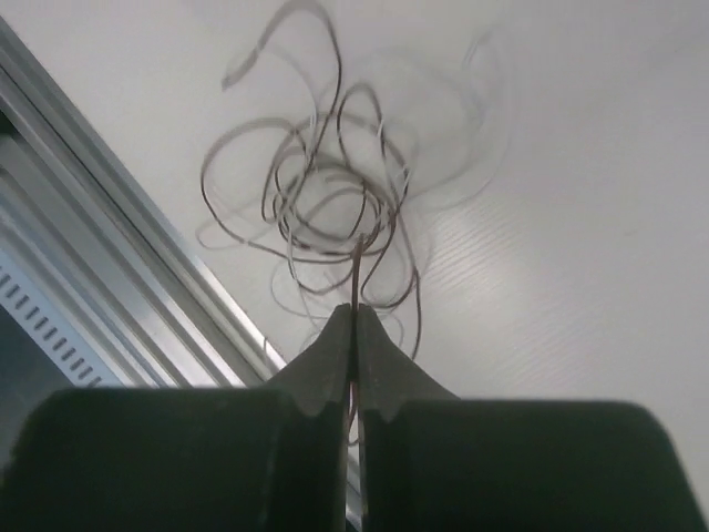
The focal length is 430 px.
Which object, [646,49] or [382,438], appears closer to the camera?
[382,438]

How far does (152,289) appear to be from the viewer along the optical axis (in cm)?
34.6

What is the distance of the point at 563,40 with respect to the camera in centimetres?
28.2

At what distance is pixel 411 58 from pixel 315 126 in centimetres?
8.1

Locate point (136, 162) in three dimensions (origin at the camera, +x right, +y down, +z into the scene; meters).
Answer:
(-0.168, -0.084, 0.328)

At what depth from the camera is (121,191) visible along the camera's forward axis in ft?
1.10

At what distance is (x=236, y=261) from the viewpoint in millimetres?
335

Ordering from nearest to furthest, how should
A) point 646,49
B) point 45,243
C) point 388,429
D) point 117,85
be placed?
point 388,429 < point 646,49 < point 117,85 < point 45,243

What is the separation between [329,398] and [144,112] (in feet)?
1.05

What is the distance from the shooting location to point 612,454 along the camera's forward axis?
30mm

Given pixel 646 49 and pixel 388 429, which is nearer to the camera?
pixel 388 429

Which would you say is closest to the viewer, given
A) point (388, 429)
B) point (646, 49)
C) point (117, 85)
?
point (388, 429)

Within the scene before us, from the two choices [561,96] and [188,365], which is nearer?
[561,96]

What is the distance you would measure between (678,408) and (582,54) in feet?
0.87

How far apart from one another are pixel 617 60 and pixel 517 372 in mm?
226

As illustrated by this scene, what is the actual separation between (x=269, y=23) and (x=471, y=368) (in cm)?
29.0

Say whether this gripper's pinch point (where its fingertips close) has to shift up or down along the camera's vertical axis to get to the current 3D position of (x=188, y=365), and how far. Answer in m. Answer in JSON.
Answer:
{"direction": "down", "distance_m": 0.060}

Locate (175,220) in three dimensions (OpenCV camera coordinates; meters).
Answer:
(-0.140, -0.040, 0.334)

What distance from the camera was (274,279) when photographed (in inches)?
13.18

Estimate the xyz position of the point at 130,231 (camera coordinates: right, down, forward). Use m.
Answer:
(-0.179, -0.032, 0.341)

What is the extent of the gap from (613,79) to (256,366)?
33.2cm

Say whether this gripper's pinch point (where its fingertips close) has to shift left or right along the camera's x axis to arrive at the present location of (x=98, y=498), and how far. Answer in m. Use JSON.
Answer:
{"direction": "left", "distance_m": 0.016}

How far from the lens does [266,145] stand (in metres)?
0.32

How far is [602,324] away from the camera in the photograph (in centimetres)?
31.5

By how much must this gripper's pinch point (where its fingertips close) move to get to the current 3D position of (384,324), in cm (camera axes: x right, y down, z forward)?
(2.4, 2.3, 18.2)

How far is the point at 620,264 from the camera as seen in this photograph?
305 mm

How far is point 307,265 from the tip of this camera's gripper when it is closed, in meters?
0.18
